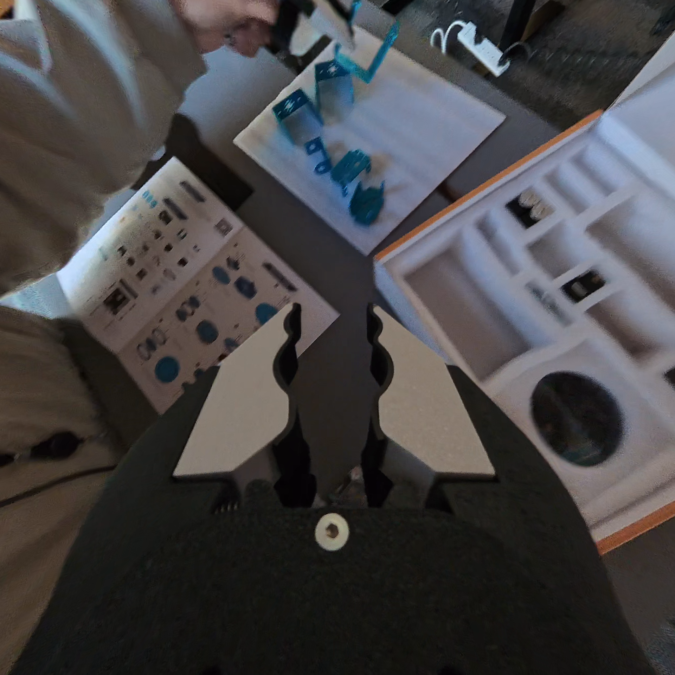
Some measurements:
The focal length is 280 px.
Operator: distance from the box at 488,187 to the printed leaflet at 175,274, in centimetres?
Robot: ~43.9 cm
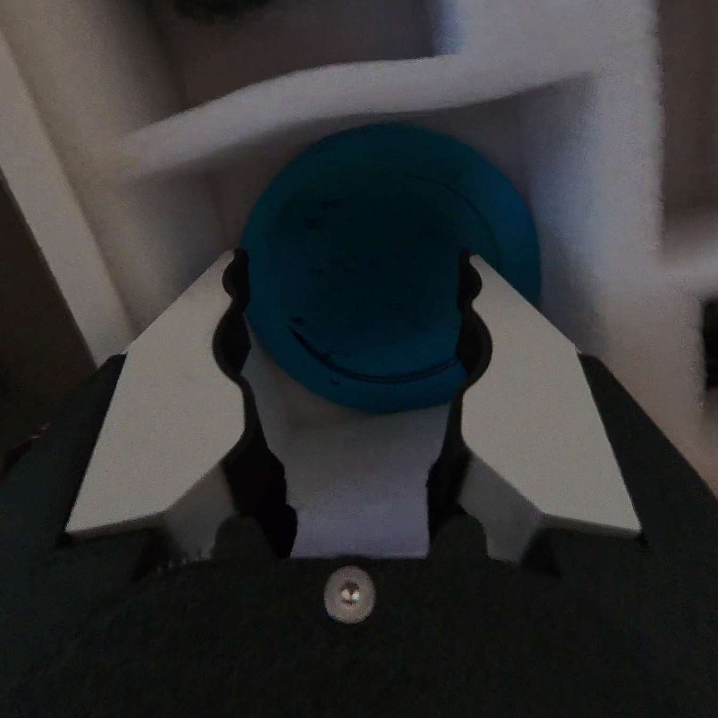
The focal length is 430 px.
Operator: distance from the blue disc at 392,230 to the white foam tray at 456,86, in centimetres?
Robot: ~7.3 cm
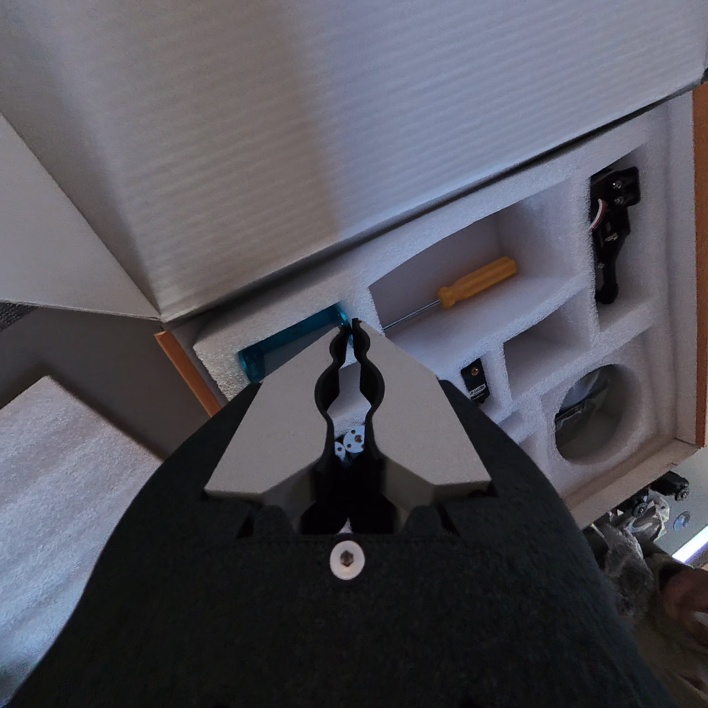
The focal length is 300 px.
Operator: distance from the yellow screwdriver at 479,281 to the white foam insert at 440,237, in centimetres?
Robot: ~8.5 cm
